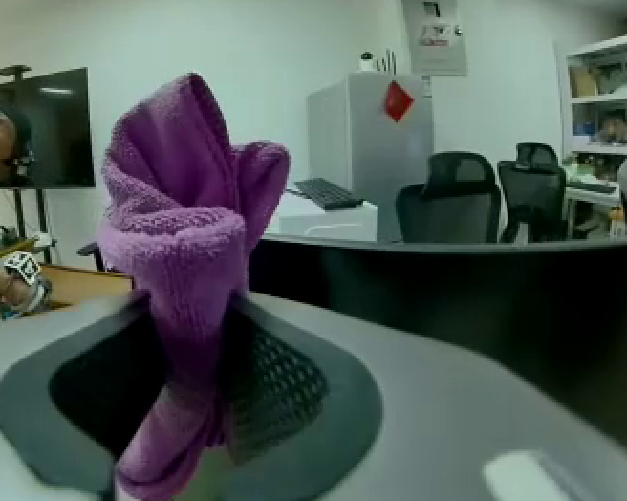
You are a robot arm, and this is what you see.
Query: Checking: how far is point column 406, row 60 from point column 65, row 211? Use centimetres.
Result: 242.2 centimetres
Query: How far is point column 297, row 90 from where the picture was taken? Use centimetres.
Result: 161.2 centimetres
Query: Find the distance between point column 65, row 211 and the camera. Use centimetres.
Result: 146.8 centimetres
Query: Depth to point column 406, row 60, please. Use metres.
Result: 1.538 metres
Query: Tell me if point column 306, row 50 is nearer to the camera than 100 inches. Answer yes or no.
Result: yes
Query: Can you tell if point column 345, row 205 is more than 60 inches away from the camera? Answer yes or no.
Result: no
